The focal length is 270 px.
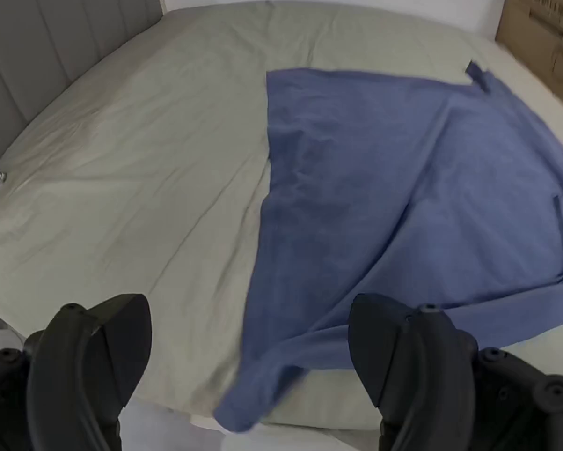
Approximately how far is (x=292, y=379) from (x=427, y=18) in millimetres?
1252

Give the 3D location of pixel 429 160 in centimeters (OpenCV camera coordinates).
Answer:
(19.5, -7.6, 30.9)

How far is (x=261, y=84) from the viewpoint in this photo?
1.295ft

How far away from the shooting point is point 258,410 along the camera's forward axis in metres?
0.17

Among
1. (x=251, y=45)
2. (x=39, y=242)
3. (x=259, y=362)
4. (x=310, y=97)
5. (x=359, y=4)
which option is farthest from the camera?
(x=359, y=4)

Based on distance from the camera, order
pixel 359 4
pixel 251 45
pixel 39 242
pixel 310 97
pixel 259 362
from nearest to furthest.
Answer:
1. pixel 259 362
2. pixel 39 242
3. pixel 310 97
4. pixel 251 45
5. pixel 359 4

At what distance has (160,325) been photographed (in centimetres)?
19.7

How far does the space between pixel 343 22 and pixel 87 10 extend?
0.73 meters

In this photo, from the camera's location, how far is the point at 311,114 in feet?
1.15

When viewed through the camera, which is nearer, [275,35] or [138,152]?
[138,152]

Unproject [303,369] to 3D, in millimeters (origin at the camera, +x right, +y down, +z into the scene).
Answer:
(19, 110, 188)

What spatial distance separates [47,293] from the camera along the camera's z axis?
194mm

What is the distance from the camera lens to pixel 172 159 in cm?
29.7

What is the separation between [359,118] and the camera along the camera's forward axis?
1.147 ft

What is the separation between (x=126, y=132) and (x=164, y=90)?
0.12 meters

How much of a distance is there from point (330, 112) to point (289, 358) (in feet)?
1.03

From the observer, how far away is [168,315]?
202 millimetres

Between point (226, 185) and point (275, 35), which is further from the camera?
point (275, 35)

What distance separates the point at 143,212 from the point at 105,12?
71.6 centimetres

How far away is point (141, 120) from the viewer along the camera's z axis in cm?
34.4

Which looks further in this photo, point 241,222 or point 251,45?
point 251,45

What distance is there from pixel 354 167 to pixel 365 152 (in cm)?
3.2

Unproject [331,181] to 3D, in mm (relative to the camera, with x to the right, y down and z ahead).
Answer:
(54, -46, 282)
